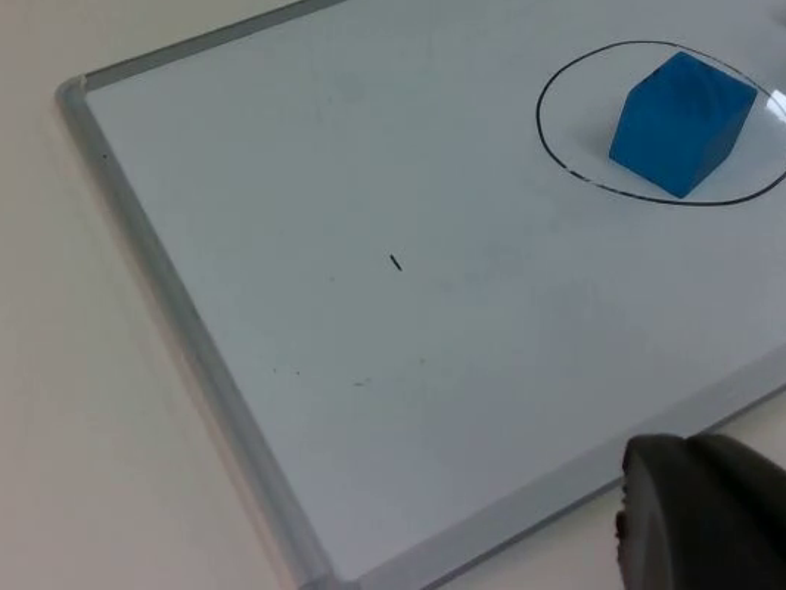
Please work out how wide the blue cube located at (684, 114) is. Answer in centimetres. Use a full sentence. To grasp the blue cube located at (684, 114), the gripper must open about 6.5 centimetres.
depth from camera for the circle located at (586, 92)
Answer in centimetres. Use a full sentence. The estimated depth of the circle located at (586, 92) from the camera is 57.0 centimetres.
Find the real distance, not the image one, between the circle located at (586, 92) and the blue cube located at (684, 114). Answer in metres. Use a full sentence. The blue cube located at (684, 114) lies at a distance from the circle located at (586, 92) of about 0.099 metres.
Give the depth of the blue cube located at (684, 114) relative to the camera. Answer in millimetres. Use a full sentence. Looking through the camera, the blue cube located at (684, 114) is about 478 millimetres away.
